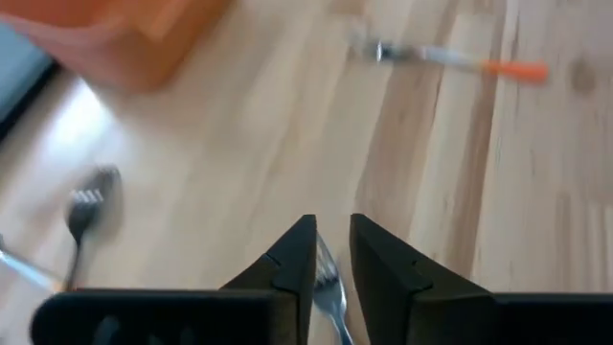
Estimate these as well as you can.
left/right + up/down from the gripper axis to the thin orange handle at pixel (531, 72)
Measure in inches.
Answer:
right by 7.0 inches, up by 1.9 inches
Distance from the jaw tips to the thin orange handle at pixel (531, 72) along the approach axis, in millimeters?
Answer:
about 177 millimeters
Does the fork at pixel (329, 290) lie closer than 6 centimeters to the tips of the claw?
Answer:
no
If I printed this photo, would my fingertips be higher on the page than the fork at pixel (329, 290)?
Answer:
yes
